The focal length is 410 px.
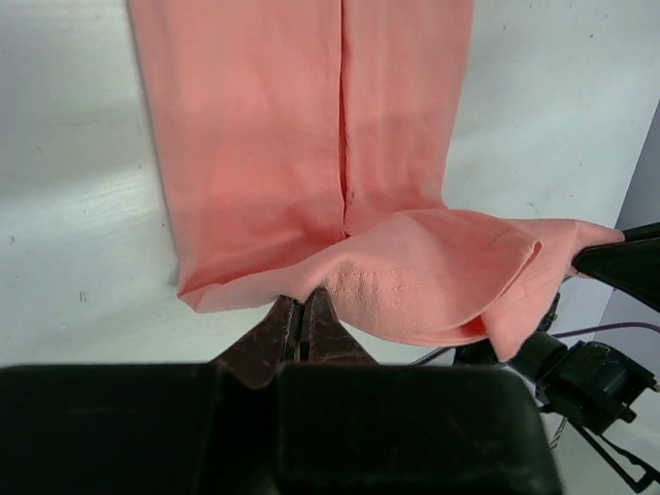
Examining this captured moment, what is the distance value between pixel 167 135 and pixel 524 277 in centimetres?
19.3

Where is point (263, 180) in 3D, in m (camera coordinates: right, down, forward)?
(-0.036, -0.043, 0.246)

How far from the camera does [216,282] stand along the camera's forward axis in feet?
0.823

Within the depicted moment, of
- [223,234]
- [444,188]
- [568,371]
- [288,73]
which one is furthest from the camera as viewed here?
[568,371]

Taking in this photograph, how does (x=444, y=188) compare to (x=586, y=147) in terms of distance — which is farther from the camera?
(x=586, y=147)

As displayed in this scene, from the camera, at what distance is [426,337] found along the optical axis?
6.69 inches

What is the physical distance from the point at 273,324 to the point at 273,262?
0.548 feet

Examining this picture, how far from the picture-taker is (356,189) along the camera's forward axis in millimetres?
285

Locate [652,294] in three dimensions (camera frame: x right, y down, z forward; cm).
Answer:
(17.6, 2.3, 21.3)

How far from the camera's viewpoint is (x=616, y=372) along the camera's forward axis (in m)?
0.418

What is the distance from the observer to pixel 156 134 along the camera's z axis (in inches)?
8.08

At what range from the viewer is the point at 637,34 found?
0.409 metres

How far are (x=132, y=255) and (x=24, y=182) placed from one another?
0.062 metres

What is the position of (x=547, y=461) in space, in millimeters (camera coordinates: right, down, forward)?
(17, 16, 30)

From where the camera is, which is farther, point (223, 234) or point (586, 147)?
point (586, 147)

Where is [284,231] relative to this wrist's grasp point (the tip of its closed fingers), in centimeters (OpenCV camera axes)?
(-2.0, -3.0, 11.9)

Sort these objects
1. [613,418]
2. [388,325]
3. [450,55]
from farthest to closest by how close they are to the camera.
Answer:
[613,418]
[450,55]
[388,325]

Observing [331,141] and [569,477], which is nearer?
[331,141]

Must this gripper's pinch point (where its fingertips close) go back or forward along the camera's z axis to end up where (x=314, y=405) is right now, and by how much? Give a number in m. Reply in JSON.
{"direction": "back", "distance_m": 0.117}

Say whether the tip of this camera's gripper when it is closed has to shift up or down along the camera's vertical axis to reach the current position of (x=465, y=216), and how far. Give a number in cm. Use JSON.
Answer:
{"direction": "up", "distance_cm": 3.3}

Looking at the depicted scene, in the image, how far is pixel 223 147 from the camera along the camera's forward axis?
0.224 meters

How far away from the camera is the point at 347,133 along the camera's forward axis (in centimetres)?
26.2

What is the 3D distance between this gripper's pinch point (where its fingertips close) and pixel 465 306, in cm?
6.9

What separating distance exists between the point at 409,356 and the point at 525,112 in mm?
262

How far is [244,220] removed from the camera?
0.834 ft

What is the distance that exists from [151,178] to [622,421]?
47.3cm

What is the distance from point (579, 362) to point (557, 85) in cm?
29.1
